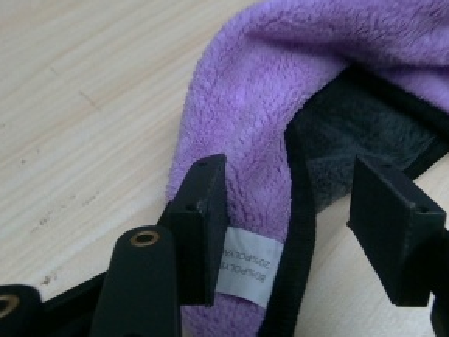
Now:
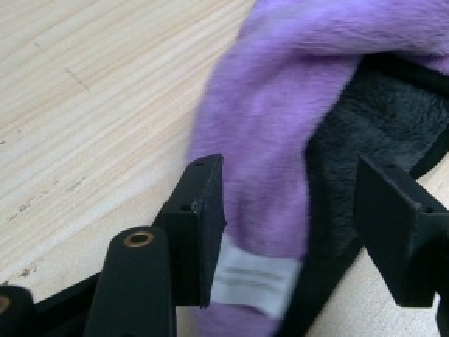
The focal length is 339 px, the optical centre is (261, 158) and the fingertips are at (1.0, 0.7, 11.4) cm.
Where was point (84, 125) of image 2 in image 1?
[97, 143]
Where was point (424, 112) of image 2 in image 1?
[407, 132]
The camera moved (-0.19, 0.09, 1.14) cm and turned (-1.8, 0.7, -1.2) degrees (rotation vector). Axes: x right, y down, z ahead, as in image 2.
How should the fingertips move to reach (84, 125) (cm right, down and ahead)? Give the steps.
In image 1: (97, 143)
Lens distortion: small
Corrected for the turn = (97, 143) rotated by (1.8, -0.7, 1.2) degrees = (92, 129)
Shift in x = 92 - 84 = 8 px, too small to triangulate
Depth ≈ 15.0 cm
Right of the camera = (x - centre x) * depth / focal length = (84 - 261) * 15.0 / 339 = -7.8 cm
Down from the camera = (y - centre y) * depth / focal length = (125 - 158) * 15.0 / 339 = -1.5 cm
Offset = (right, down, depth) - fingertips = (-7.8, -1.5, 15.0) - (1.0, 0.7, 11.4) = (-8.8, -2.2, 3.6) cm
Is that point where the fingertips would close? no
